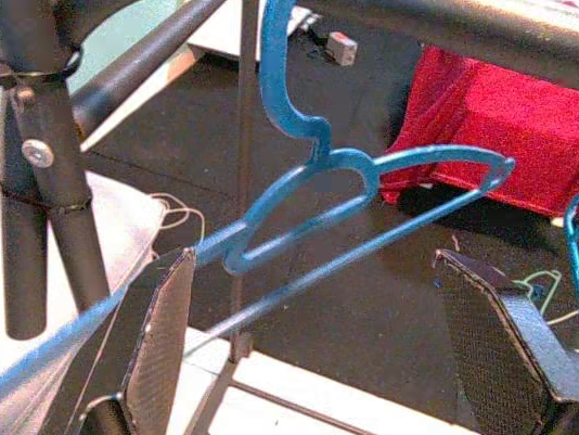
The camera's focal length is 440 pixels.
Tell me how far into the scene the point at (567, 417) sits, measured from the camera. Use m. ~0.067 metres
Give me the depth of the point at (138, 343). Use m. ~0.074 metres
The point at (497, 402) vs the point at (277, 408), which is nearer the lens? the point at (497, 402)
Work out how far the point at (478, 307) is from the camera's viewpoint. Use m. ~0.089 metres
